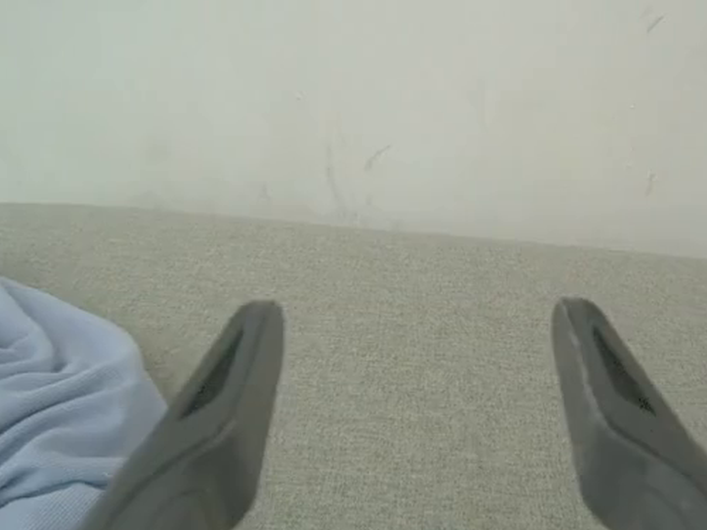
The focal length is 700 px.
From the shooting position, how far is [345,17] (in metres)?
0.524

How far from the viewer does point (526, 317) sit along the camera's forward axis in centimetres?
36.6

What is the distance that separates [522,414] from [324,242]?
191 mm

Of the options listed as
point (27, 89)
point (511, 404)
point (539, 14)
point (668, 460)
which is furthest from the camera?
point (27, 89)

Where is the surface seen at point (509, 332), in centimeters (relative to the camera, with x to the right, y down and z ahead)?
(7.9, 3.5, 35.3)

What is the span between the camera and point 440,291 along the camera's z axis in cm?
39.1

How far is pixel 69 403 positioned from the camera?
9.87 inches

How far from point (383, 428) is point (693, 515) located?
0.774ft

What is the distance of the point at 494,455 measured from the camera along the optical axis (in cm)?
28.0

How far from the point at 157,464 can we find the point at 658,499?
0.052 meters

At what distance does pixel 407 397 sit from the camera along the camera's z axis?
1.017 feet

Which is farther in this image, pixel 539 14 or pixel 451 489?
pixel 539 14

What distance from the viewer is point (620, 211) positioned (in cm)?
57.2

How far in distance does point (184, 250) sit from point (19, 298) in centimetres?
9.8

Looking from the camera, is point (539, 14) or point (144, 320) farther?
point (539, 14)

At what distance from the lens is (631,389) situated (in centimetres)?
8.4

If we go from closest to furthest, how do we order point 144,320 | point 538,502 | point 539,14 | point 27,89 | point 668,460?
point 668,460
point 538,502
point 144,320
point 539,14
point 27,89

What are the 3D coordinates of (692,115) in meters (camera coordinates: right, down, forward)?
(0.263, -0.116, 0.516)

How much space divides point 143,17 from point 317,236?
24.2 cm

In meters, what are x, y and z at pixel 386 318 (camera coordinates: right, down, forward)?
(0.017, 0.028, 0.366)

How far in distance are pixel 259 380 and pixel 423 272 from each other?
32.1 centimetres

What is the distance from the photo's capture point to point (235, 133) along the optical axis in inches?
23.44

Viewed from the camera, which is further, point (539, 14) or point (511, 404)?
point (539, 14)
